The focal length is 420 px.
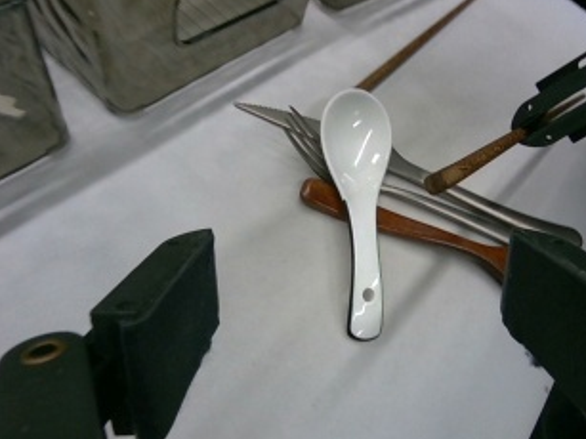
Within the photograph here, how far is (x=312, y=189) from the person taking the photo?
0.216m

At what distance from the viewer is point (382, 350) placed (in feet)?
0.630

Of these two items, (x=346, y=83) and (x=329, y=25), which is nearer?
(x=346, y=83)

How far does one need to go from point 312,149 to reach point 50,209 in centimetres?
13.1

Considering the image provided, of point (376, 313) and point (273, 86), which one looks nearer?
point (376, 313)

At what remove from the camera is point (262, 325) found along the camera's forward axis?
18.6cm

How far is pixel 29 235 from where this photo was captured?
7.20 inches

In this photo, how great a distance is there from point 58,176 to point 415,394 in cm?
19.2

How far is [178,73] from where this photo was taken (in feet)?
0.738

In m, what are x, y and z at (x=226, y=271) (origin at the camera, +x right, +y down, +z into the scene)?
(-0.030, 0.024, 0.194)

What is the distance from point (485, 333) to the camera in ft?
0.684

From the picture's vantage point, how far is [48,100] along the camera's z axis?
178mm

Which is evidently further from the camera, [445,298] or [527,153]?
[527,153]

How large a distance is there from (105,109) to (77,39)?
0.037 metres

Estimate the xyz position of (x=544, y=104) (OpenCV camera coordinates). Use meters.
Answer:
(0.111, -0.051, 0.172)

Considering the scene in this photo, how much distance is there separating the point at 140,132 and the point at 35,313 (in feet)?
0.322

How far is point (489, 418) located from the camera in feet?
0.614

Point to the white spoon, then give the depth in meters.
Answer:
(357, 174), 0.220 meters
